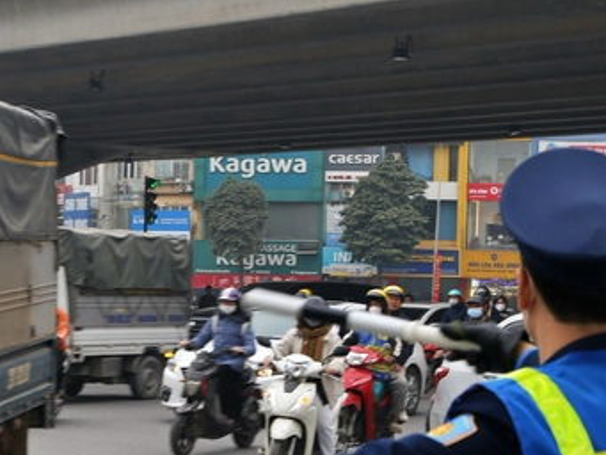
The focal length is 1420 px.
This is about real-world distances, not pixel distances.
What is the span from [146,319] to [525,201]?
65.4 feet

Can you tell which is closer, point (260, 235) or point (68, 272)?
point (68, 272)

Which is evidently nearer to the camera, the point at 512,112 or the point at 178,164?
the point at 512,112

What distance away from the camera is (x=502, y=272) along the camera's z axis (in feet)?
220

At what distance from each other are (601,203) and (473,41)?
19592 millimetres

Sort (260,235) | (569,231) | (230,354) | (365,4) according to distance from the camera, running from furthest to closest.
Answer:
(260,235) > (365,4) > (230,354) > (569,231)

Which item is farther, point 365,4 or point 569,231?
point 365,4

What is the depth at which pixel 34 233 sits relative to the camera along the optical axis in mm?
10007

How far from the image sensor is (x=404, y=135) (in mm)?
34292

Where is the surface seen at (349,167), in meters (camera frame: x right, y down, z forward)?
(2.30, -2.95, 70.68)

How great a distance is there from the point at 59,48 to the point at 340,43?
463 cm

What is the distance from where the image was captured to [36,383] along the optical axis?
32.9ft

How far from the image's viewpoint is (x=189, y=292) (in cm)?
2293

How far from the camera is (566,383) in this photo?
6.69ft

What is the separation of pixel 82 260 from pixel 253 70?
5.60 m

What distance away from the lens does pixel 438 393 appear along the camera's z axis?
13536 mm

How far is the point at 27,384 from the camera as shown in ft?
32.1

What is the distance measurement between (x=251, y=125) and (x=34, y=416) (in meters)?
22.9

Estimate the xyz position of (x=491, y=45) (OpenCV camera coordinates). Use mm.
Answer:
(2814, -2719, 21282)

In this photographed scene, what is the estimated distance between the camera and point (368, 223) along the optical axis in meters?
64.8

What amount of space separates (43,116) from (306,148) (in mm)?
28757

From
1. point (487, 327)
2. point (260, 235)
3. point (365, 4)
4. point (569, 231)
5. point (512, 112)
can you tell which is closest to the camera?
point (569, 231)

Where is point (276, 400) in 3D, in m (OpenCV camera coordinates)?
(-0.22, 1.42, 11.63)
